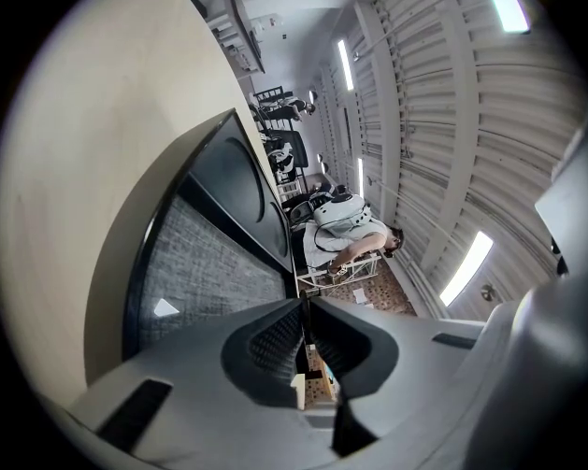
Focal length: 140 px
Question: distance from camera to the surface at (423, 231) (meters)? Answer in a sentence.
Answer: Relative to the camera, the surface at (423, 231) sits at a depth of 2.08 metres.

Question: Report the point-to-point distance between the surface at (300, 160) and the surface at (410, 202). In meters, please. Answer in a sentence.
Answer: The segment joining the surface at (300, 160) and the surface at (410, 202) has a length of 2.53 metres.

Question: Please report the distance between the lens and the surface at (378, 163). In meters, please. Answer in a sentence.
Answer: The estimated depth of the surface at (378, 163) from the camera is 2.98 metres.

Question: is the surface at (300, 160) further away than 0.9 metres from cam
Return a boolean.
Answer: True

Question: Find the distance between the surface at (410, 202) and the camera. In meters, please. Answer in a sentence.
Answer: The camera is separated from the surface at (410, 202) by 2.25 metres.

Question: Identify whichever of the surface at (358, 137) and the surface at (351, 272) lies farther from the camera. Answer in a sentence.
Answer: Of the pair the surface at (358, 137) and the surface at (351, 272), the one farther out is the surface at (358, 137).

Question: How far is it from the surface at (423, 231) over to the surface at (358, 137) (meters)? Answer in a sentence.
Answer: The direct distance between the surface at (423, 231) and the surface at (358, 137) works out to 3.14 metres.

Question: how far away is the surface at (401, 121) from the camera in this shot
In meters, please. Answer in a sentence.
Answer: The depth at the surface at (401, 121) is 1.64 metres.

